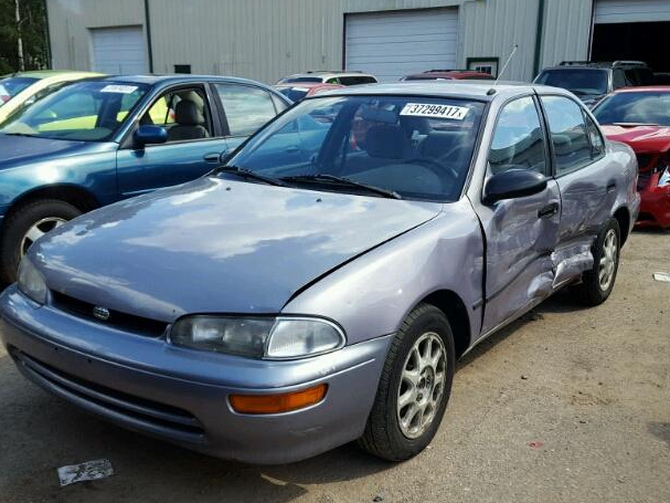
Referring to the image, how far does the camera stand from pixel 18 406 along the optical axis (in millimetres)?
3411

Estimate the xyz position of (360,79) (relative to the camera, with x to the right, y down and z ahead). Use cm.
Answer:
(63, -428, 1715)

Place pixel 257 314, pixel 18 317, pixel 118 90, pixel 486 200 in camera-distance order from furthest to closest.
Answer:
pixel 118 90
pixel 486 200
pixel 18 317
pixel 257 314

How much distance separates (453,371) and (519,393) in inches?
27.9

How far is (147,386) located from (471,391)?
6.25ft

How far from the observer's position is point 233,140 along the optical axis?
20.3 feet

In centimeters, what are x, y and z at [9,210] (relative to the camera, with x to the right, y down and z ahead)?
(-230, -29, 485)

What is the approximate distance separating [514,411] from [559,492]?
2.32 ft

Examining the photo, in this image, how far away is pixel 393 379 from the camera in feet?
8.88

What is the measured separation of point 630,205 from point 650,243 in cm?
211

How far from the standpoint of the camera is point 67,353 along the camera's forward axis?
263 cm

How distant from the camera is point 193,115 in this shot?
6.05m

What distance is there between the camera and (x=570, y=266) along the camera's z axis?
438cm

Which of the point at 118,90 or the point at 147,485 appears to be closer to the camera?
the point at 147,485

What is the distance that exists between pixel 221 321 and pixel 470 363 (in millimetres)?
2073

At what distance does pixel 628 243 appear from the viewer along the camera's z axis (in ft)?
23.7

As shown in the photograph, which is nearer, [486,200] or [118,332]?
[118,332]

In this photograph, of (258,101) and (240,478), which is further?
(258,101)

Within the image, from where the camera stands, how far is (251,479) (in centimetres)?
284

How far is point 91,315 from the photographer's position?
2.70m

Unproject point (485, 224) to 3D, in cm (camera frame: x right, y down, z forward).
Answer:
(73, -13, 334)

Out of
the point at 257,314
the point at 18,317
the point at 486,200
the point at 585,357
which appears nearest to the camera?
the point at 257,314

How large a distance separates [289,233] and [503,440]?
139 centimetres
